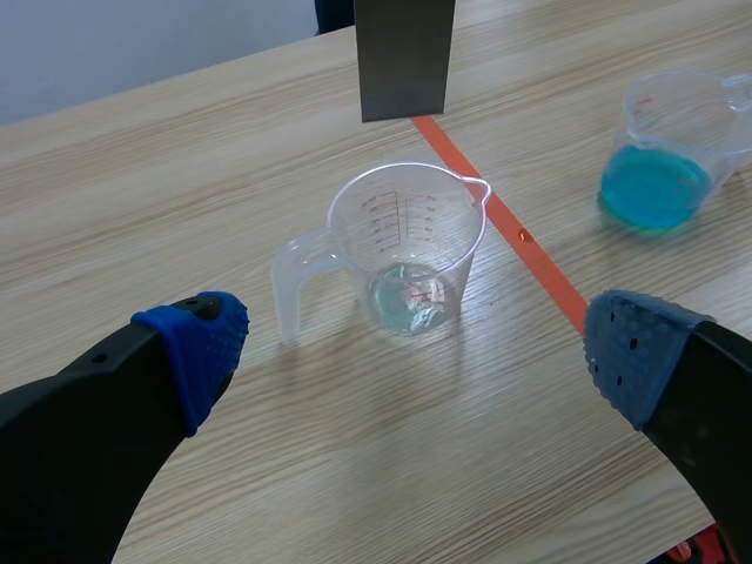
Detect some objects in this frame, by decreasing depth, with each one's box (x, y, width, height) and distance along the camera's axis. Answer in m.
- clear plastic measuring cup: [602, 70, 150, 158], 0.370 m
- clear plastic measuring cup: [271, 162, 220, 179], 0.339 m

